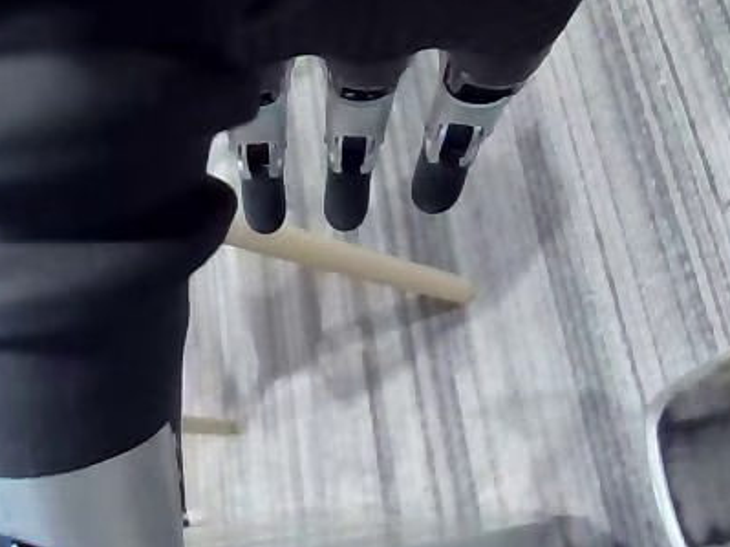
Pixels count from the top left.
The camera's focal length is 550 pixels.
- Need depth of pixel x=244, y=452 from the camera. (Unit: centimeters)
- around 70.5 centimeters
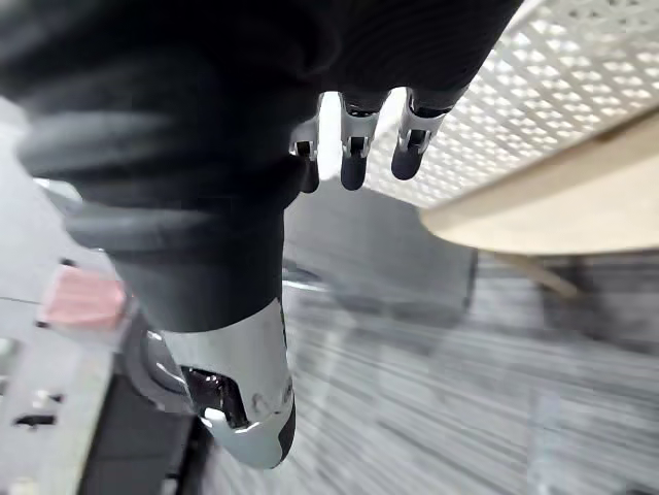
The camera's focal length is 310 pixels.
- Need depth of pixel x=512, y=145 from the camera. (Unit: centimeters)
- around 23.8 centimeters
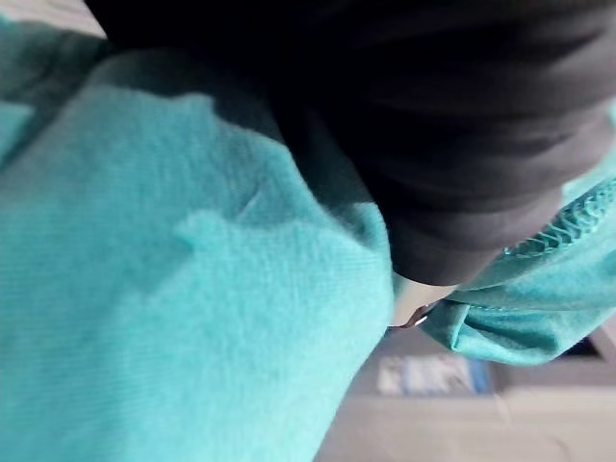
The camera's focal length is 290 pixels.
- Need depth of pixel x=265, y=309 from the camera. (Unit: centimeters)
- around 4.8 centimeters
